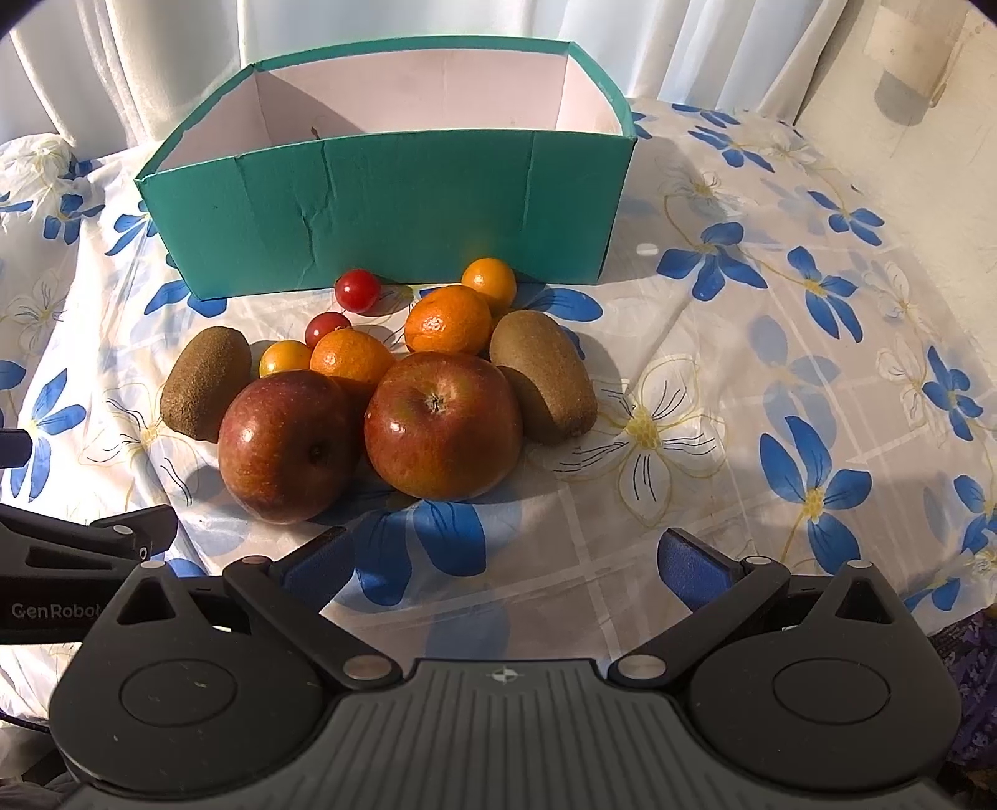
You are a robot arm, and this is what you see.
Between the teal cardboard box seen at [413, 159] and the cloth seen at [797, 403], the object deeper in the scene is the cloth.
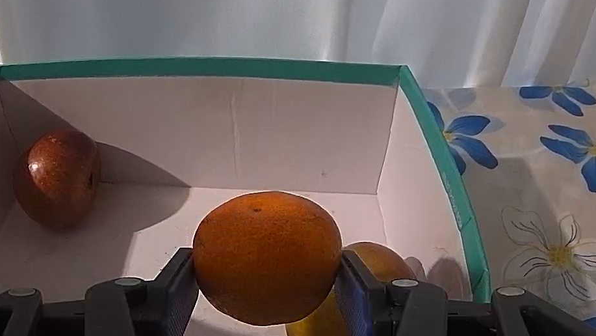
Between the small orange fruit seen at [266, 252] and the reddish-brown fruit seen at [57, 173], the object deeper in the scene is the reddish-brown fruit.
